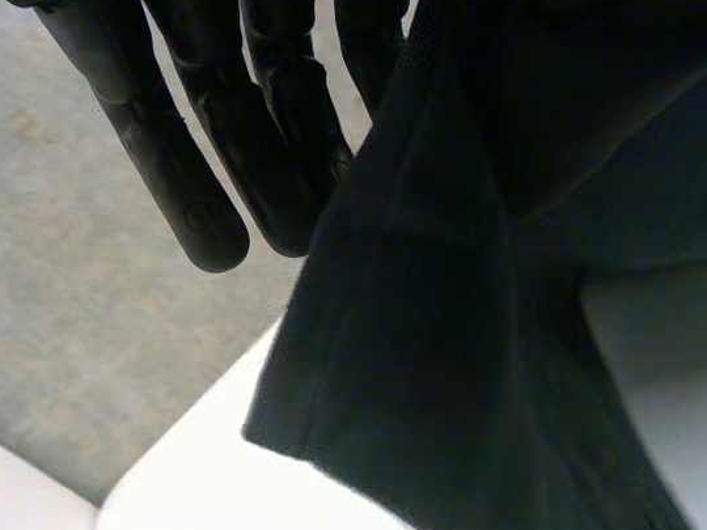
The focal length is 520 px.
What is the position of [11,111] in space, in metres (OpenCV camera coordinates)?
(-0.408, -0.183, 0.604)

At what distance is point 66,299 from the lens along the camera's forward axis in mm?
662

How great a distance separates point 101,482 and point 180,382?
0.17 meters

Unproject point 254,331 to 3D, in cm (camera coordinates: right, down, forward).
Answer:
(-14.5, 9.8, 75.6)

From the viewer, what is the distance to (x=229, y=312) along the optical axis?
2.428 feet

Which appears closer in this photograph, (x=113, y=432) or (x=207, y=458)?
(x=207, y=458)

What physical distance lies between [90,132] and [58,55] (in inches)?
3.72

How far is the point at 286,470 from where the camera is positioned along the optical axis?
1.630ft

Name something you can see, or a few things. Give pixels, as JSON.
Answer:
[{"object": "shorts", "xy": [481, 336]}]

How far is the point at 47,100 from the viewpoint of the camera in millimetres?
615

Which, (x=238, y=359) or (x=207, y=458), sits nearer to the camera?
(x=207, y=458)

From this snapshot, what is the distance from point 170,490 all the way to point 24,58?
54.1cm

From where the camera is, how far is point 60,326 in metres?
0.67

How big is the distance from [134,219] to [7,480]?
1.167ft

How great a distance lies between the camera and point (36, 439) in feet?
2.24

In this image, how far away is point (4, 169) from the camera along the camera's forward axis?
61.2 cm

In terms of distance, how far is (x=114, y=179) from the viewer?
2.155 ft
